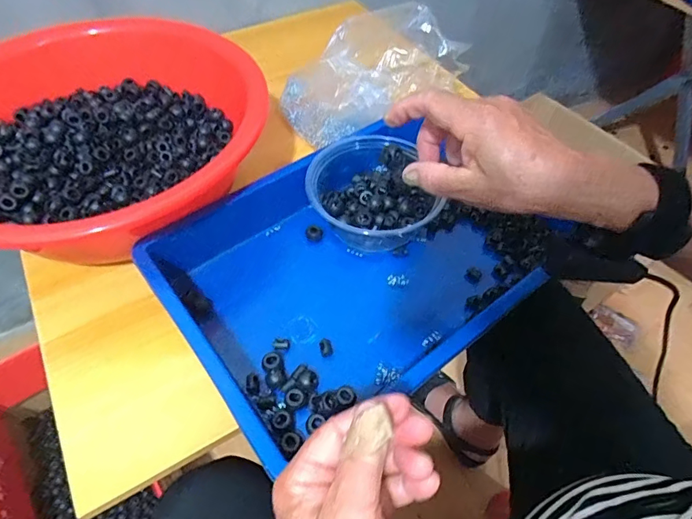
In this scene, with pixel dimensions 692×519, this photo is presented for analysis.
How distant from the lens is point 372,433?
0.736ft

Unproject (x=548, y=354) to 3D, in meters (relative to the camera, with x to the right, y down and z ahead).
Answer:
(0.227, 0.107, 0.499)

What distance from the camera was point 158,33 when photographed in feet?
1.666

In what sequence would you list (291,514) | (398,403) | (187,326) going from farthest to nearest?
(187,326)
(398,403)
(291,514)

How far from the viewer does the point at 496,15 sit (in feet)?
3.825

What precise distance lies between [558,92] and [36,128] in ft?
4.705

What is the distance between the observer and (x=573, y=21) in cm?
119.3

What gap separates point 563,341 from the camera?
492 millimetres

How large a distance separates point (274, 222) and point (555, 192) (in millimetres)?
282

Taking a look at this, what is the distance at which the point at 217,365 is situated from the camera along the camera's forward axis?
326mm

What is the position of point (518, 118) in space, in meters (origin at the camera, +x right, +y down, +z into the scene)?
(0.110, -0.090, 0.283)

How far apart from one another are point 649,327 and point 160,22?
102.5 centimetres

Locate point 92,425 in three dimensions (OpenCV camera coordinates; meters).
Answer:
(-0.203, 0.133, 0.356)

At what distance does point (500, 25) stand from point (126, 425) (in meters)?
1.295

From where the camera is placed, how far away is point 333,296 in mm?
428

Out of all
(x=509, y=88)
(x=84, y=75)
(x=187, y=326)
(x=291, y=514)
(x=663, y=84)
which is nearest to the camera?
(x=291, y=514)

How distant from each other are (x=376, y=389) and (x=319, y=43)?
0.648 meters

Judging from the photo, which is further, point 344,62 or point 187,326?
point 344,62

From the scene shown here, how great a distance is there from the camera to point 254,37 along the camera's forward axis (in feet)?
2.465

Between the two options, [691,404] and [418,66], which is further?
[691,404]

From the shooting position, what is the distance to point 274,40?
0.767 m

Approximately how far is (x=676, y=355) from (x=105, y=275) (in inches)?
41.72

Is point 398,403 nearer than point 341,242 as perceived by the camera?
Yes
